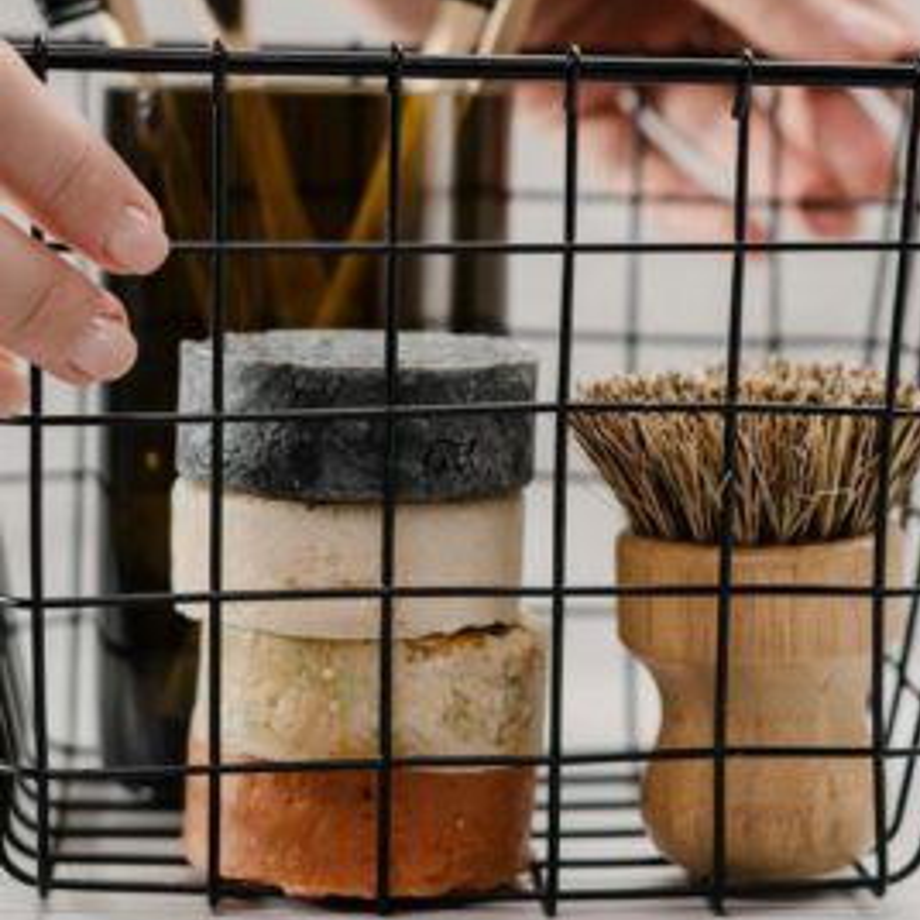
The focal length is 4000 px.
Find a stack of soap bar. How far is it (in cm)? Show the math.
Position in the image: (338, 643)
Edges: (351, 334), (372, 890)
Apparent span = sqrt((372 - 351)^2 + (890 - 334)^2) = 556 px
Physical span ≈ 10.2 cm
Distance from the camera = focal length * physical span / apparent span = 4000 * 10.2 / 556 = 73.4 cm
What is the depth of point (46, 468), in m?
1.06
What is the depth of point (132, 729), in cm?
82.1
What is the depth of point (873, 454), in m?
0.75
